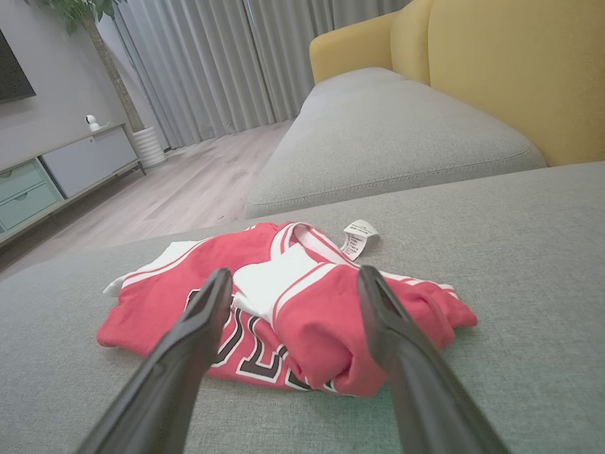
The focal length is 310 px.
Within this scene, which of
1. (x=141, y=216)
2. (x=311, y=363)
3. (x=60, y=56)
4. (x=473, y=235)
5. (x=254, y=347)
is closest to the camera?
(x=311, y=363)

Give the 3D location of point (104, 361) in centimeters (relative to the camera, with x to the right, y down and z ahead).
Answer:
(-15.9, 10.8, 23.3)

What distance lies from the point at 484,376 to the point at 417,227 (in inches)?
6.22

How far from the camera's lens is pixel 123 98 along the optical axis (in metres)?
3.026

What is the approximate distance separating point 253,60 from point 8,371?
3.708 metres

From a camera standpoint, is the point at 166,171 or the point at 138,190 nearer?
the point at 138,190

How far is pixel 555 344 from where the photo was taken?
0.166 metres

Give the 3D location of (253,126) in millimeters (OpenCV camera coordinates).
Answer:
(-589, -1181, 3754)

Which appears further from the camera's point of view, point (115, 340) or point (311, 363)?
point (115, 340)

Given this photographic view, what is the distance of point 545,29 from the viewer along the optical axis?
523 millimetres

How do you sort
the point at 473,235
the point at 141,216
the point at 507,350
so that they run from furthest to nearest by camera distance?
the point at 141,216
the point at 473,235
the point at 507,350

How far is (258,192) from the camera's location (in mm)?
640

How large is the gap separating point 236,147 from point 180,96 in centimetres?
134.6

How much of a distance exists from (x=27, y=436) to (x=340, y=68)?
2.815 m

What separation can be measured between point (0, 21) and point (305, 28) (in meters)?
2.510

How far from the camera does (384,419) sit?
0.153 meters

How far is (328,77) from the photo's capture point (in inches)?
103.91

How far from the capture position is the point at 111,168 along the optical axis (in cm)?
256.3

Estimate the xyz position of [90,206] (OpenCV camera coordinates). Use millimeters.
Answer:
(-1718, -168, 2450)

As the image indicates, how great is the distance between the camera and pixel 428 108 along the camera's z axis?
791 mm

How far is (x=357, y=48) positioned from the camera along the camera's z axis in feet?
8.159

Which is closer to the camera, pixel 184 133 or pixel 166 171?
pixel 166 171

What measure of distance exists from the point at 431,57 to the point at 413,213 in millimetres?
1270
